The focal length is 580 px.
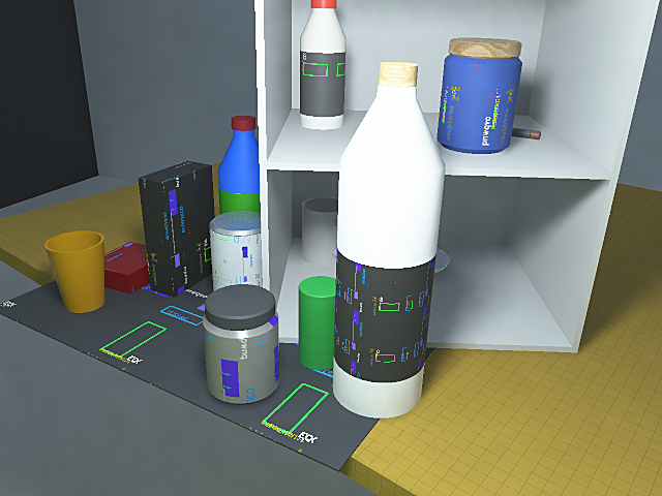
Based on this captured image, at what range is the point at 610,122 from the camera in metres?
0.567

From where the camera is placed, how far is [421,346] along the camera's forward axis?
0.527m

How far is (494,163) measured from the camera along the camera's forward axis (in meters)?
0.581

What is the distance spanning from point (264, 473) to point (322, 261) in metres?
1.019

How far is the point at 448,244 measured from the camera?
0.898 m

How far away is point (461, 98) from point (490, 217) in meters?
0.329

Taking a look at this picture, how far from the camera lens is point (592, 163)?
1.934 feet

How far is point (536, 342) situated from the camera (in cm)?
65.0

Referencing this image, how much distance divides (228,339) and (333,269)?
12.28 inches

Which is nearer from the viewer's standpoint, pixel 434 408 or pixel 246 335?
pixel 246 335

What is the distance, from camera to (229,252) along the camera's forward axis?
66.6cm

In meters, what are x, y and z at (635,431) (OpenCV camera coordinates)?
(0.280, 0.169, 0.533)

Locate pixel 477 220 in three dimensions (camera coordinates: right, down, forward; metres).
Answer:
(0.224, -0.042, 0.887)

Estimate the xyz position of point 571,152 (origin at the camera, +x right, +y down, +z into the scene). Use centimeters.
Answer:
(26.1, -10.4, 63.0)

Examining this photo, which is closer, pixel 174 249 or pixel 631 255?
pixel 174 249

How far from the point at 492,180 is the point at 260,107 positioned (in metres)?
0.441

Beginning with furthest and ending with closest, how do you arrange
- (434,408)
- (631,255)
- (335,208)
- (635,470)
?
(631,255) > (335,208) > (434,408) > (635,470)

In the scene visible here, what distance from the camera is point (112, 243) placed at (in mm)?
894

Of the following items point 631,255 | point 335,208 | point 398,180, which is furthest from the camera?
point 631,255

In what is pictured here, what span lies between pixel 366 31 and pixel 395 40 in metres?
0.041

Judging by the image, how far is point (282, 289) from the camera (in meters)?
0.749

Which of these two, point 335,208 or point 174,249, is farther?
point 335,208

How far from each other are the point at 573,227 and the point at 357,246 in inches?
11.90
